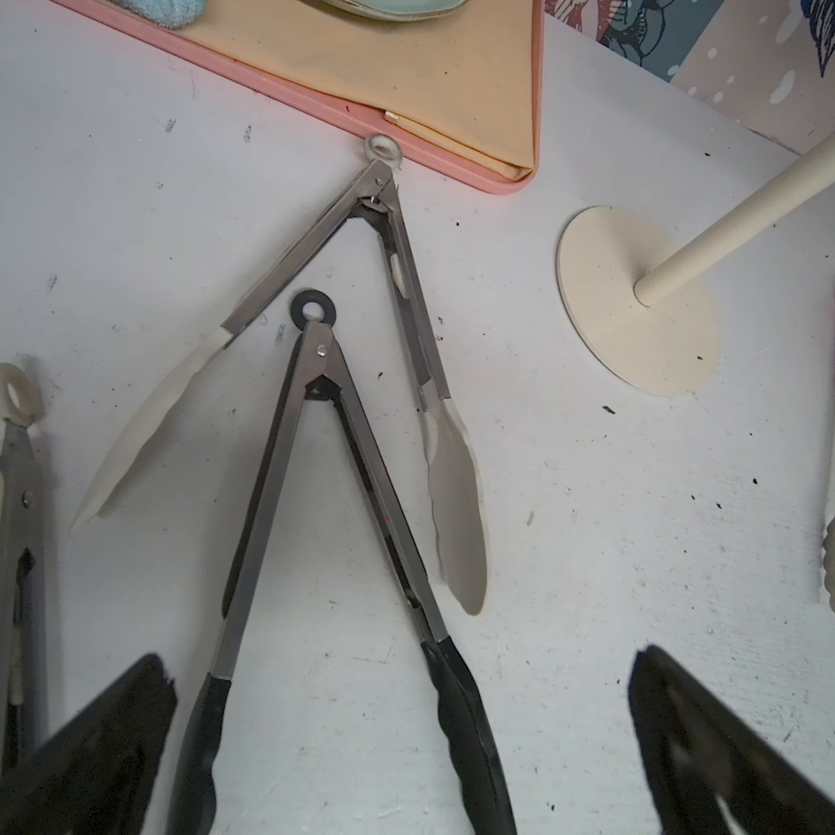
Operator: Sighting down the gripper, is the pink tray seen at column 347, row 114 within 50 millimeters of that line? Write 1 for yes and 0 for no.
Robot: 0
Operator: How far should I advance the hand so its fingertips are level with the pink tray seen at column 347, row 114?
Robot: 26.7 centimeters
